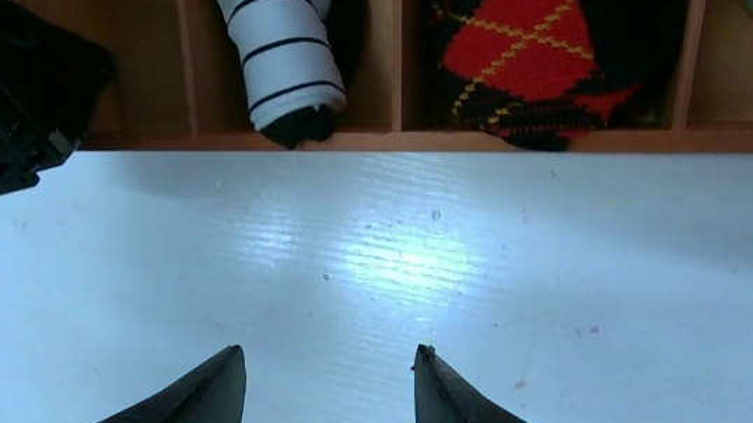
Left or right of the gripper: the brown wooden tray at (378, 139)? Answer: Right.
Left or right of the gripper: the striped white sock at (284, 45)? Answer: Left.
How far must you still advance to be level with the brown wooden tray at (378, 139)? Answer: Around 0.08 m.
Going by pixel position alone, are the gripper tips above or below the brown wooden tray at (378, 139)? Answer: Below.
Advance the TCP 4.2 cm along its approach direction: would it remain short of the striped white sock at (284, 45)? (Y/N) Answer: Y.
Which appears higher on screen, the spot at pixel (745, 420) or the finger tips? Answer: The finger tips.
